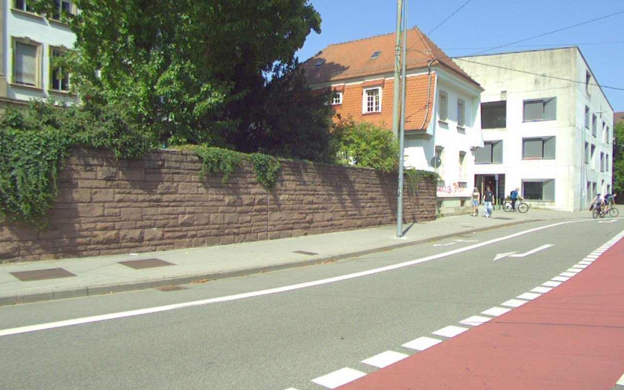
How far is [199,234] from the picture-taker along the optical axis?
1251 cm

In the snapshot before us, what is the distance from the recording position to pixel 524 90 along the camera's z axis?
44743mm

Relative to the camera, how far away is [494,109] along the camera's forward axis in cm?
5274

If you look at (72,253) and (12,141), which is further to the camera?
(72,253)

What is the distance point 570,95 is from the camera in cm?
4262

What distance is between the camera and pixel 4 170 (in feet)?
29.5

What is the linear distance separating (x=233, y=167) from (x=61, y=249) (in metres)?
4.92

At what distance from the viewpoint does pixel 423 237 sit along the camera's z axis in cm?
1644

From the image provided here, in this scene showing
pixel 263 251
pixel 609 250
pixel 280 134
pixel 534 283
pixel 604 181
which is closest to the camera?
pixel 534 283

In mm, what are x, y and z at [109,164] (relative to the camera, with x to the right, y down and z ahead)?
(-4467, -649, 10589)

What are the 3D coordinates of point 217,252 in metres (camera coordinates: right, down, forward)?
(-2.23, 1.31, 11.41)

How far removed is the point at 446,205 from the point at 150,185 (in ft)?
67.7

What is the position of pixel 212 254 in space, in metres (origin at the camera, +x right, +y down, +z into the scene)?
(-2.31, 1.32, 11.22)

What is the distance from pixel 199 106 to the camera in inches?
557

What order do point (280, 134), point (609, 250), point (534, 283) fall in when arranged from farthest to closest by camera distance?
point (280, 134) > point (609, 250) > point (534, 283)

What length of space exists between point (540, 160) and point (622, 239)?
29.2 metres

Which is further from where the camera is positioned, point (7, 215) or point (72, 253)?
point (72, 253)

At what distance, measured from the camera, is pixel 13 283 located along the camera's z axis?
24.7ft

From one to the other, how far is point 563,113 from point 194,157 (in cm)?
3965

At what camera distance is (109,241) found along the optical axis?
10648 mm

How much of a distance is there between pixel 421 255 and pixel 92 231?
309 inches

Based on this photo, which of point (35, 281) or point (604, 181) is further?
point (604, 181)

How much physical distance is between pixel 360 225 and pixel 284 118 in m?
4.99
